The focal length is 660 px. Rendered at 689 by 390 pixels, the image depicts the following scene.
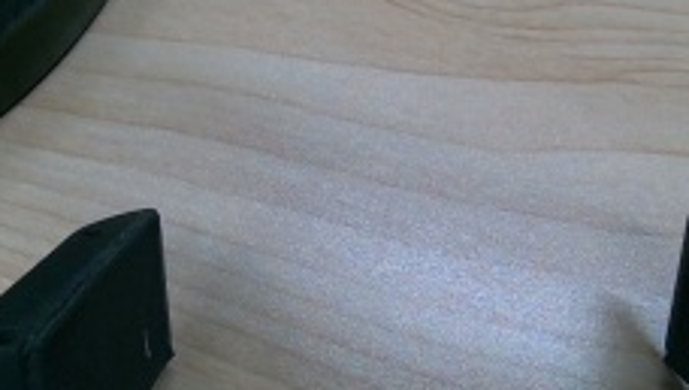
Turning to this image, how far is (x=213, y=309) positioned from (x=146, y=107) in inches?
1.71

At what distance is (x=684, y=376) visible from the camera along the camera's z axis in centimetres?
9.8

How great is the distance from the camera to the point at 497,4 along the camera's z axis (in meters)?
0.137

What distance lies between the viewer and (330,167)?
0.120 metres

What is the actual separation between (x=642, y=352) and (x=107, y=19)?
12.0cm

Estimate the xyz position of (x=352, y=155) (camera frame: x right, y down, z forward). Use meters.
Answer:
(0.002, -0.007, 0.121)

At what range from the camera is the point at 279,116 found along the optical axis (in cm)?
12.5

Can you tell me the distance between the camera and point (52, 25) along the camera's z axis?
0.408 ft

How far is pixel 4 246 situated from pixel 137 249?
0.048 meters

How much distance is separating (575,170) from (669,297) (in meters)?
0.027

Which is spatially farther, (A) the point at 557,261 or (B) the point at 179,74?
(B) the point at 179,74

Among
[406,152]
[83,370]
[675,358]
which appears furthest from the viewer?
[406,152]

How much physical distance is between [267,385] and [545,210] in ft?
0.184

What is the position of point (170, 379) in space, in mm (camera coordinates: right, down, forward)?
(-27, 29, 103)

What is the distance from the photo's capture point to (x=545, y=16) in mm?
136

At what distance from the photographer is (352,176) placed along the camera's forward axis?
0.119 metres

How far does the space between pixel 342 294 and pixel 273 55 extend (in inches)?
2.05

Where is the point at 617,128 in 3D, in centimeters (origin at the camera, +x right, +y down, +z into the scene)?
(5.2, -1.3, 12.2)

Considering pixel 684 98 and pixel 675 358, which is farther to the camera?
pixel 684 98

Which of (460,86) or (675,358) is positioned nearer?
(675,358)

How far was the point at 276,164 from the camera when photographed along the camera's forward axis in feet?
0.394

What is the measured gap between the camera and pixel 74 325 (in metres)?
0.065

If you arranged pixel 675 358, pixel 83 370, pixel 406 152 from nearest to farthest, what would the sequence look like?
pixel 83 370
pixel 675 358
pixel 406 152
